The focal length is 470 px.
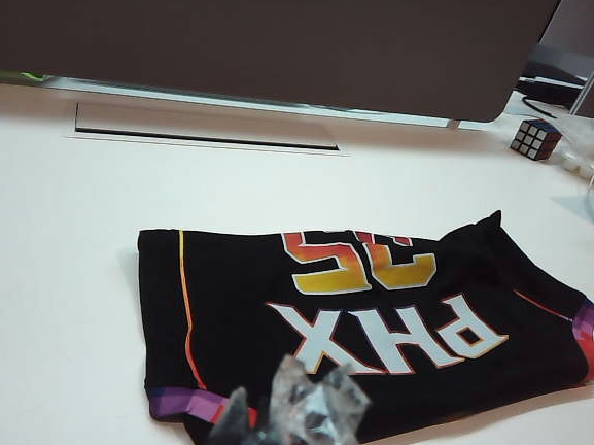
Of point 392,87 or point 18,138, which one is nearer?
point 18,138

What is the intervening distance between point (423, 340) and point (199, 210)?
262 mm

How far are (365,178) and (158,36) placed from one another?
1.147 feet

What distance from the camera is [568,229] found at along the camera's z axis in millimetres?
680

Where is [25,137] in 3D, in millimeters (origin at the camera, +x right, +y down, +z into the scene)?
(-311, -97, 540)

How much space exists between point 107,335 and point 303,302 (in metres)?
0.160

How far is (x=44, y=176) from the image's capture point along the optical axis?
48.7 cm

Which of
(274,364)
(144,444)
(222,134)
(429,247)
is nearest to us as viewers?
(144,444)

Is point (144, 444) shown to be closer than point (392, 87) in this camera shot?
Yes

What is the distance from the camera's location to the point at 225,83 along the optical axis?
72.7 centimetres

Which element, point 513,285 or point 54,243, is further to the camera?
point 513,285

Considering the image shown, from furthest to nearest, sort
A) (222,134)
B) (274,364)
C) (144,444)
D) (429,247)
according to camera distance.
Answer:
(222,134) > (429,247) > (274,364) > (144,444)

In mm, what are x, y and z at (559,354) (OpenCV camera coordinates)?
(231, 116, 412)

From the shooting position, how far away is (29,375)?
304 mm

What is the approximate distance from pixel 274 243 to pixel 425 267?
15.3 cm

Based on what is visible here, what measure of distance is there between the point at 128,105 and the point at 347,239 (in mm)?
398

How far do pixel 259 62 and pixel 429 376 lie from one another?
532 millimetres

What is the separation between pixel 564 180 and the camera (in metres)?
0.846

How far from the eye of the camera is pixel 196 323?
0.364m

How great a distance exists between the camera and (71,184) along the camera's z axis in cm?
48.6

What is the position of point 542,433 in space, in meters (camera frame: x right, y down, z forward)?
(0.190, 0.163, 0.361)

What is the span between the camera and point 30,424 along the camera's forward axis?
10.92 inches

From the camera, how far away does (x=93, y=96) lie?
0.675 metres
